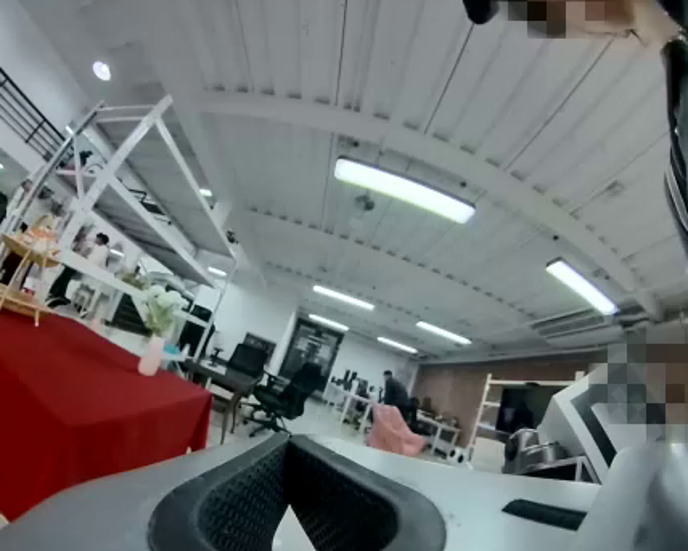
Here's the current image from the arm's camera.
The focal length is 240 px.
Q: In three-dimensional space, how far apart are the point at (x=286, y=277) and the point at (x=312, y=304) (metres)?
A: 0.84 m
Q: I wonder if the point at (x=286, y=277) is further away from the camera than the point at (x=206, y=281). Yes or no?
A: Yes
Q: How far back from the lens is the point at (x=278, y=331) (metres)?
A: 4.95 m
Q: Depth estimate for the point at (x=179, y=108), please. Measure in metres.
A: 1.65 m
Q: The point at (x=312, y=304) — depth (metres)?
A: 5.32 m
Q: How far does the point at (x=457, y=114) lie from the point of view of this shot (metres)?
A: 1.66 m
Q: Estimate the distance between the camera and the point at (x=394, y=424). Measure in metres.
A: 2.89 m
